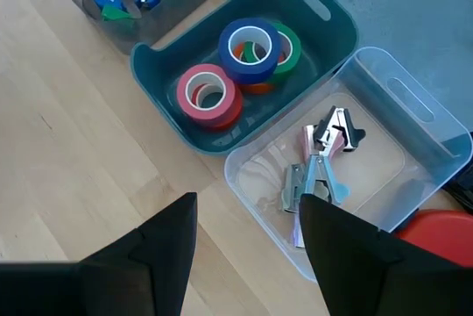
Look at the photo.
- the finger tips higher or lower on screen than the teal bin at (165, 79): Lower
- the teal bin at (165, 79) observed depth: 34.1 centimetres
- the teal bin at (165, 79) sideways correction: 8.2 centimetres left
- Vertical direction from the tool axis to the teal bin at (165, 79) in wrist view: Up
